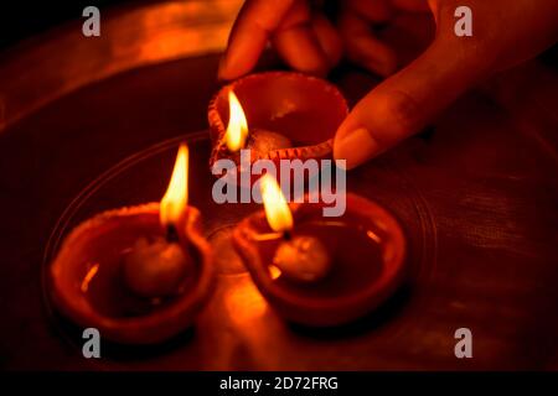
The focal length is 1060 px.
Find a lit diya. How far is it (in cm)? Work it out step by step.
Location: (138, 269)
Opposite edges: (73, 321), (200, 214)
Apparent size = sqrt((200 - 73)^2 + (321 - 214)^2) = 166 px
Real size ≈ 6.0 cm
Distance = focal length * real size / apparent size = 1060 * 6.0 / 166 = 38.3 cm
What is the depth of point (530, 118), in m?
0.466
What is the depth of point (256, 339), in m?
0.387
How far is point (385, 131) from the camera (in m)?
0.419
